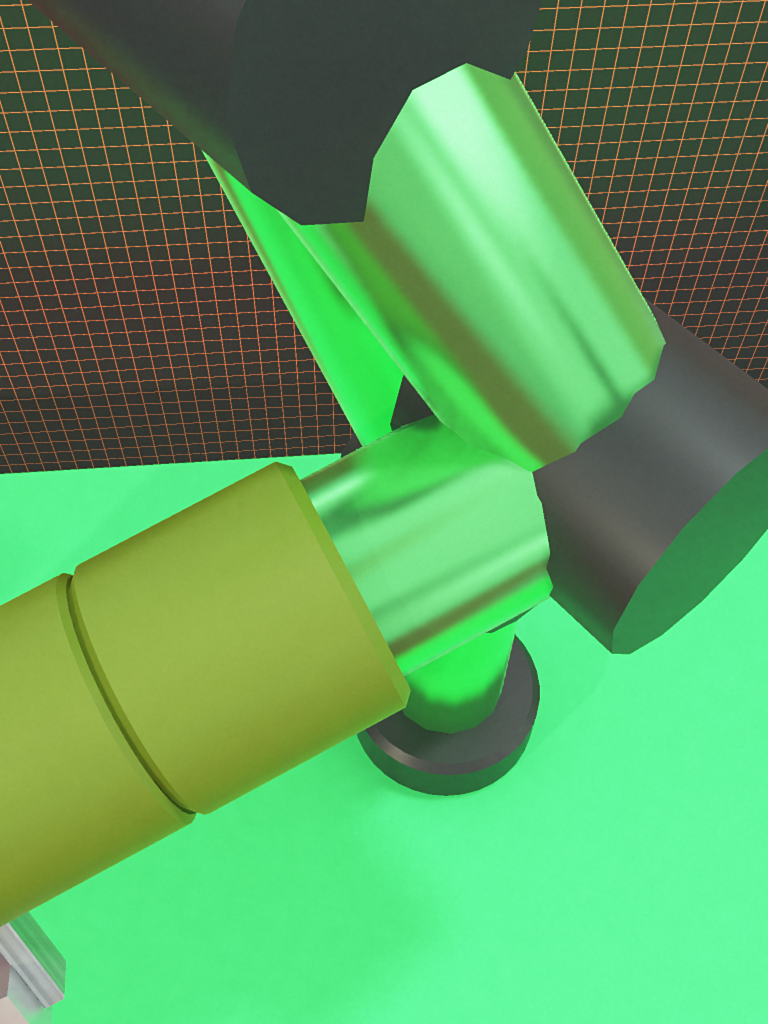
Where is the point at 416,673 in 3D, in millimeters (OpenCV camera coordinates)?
(15, 72, 514)

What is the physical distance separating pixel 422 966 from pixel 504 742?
4.26 inches

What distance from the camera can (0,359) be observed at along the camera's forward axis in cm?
81.6

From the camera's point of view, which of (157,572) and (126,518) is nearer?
(157,572)

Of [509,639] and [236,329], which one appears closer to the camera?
[509,639]

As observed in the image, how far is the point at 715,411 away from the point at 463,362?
5.7cm

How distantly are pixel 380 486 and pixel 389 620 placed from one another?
0.100ft

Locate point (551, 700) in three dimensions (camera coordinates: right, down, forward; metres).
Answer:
(0.088, 0.099, 0.601)

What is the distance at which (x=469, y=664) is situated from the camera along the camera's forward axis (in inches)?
19.46

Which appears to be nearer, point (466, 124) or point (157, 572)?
point (466, 124)

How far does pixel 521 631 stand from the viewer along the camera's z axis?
624 mm

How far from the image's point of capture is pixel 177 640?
9.76 inches

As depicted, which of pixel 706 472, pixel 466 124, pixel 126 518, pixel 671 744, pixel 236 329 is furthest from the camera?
pixel 236 329

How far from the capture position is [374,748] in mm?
559

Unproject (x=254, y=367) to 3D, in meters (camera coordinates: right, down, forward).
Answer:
(-0.095, -0.107, 0.847)

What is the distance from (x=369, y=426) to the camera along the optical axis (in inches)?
13.15

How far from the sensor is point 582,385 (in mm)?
244

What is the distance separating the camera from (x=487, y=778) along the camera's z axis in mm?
560

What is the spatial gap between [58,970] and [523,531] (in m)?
0.167

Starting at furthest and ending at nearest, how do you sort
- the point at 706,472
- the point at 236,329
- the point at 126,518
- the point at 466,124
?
the point at 236,329, the point at 126,518, the point at 706,472, the point at 466,124

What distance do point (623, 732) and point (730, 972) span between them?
123 millimetres

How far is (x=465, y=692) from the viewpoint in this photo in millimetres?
517

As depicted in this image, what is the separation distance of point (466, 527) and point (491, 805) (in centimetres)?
34.3
